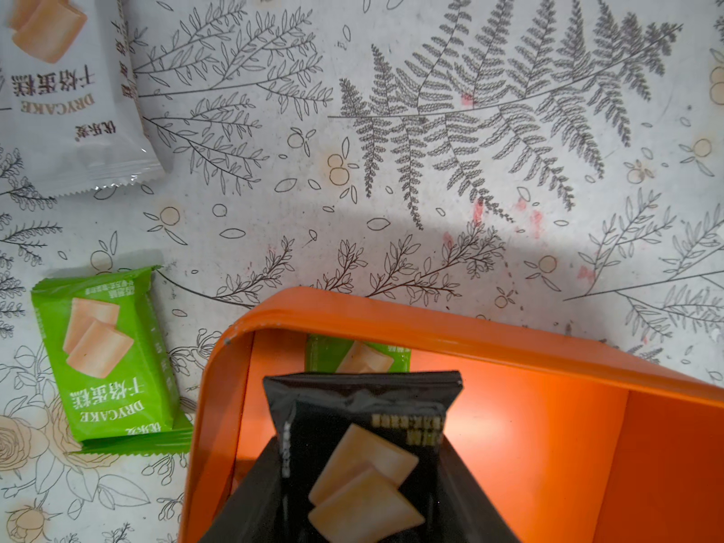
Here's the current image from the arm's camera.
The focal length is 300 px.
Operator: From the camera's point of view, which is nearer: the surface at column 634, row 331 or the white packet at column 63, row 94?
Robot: the white packet at column 63, row 94
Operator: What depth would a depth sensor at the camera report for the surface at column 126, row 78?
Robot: 0.118 meters
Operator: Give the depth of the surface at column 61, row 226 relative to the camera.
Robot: 0.131 meters
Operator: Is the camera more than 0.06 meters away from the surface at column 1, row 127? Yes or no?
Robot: yes
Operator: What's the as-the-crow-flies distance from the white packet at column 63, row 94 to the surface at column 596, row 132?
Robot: 0.226 meters
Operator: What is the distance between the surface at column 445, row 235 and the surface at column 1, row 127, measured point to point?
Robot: 0.201 meters
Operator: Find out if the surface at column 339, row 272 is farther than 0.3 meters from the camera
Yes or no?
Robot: no
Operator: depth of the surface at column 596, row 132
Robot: 0.143 meters
